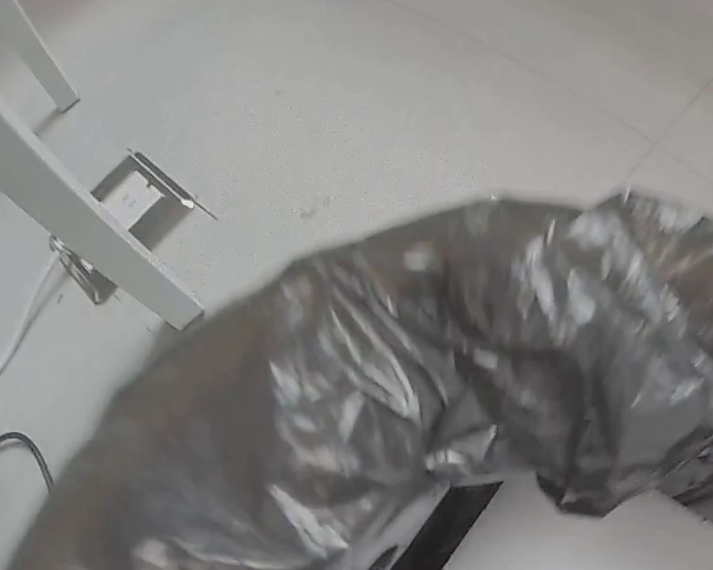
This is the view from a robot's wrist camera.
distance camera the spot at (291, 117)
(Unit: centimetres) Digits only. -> 47.2
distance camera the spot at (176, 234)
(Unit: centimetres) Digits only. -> 43.0
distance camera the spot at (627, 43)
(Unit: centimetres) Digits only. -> 47.2
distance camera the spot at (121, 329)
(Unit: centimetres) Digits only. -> 39.3
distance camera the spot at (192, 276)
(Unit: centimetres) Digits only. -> 40.6
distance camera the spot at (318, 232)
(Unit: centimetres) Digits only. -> 40.1
